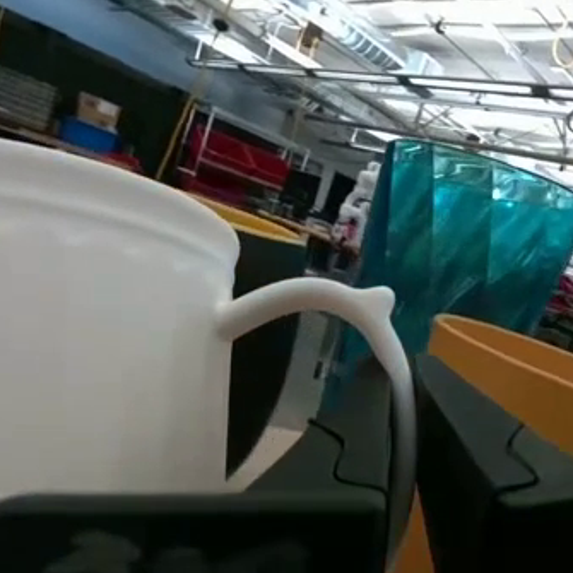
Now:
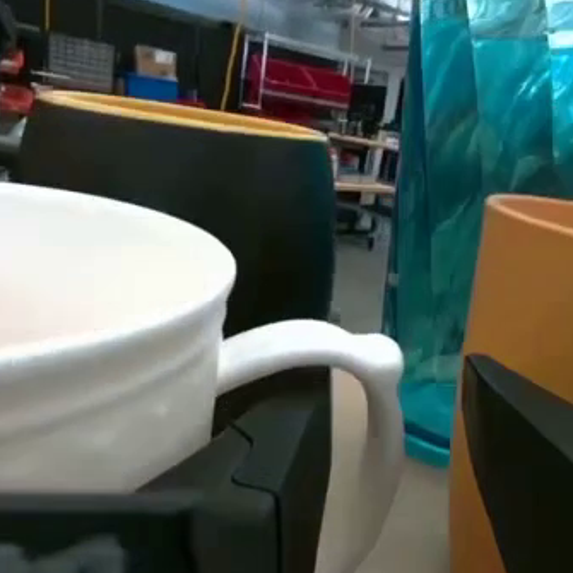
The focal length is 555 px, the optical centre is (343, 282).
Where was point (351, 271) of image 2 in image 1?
hidden
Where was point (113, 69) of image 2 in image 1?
[52, 109]
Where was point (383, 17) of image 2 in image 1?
[327, 114]
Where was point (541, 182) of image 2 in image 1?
[475, 301]
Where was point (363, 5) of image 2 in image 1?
[310, 100]
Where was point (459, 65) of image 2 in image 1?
[420, 201]
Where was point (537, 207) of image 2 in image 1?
[473, 329]
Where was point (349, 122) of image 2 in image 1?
[281, 203]
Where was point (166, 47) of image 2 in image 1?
[111, 99]
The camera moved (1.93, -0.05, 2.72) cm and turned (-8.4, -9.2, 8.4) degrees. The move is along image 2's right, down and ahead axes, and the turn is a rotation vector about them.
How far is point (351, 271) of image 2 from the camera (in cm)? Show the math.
In image 1: hidden, so can't triangulate
Depth ≈ 380.6 cm
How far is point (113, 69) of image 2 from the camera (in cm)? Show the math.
In image 1: (52, 109)
Lens distortion: small
With the camera's turn undone = (52, 109) rotated by (8.4, 9.2, -8.4) degrees = (119, 70)
Disparity in x = 119 - 113 = 6 px, too small to triangulate
Depth ≈ 385.0 cm
